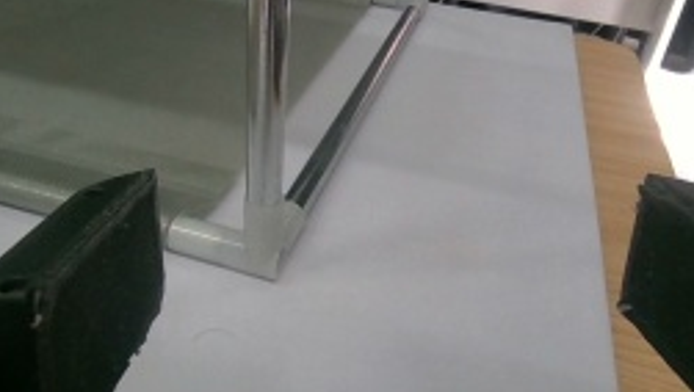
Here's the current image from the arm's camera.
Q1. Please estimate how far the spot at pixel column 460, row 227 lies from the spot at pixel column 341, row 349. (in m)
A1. 0.070 m.

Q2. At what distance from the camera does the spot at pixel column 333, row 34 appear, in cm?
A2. 34.1 cm.

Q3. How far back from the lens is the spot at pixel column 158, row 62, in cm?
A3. 29.2 cm.

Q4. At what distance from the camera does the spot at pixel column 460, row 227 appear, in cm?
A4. 20.9 cm.

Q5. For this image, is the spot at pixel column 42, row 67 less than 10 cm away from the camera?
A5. Nope.

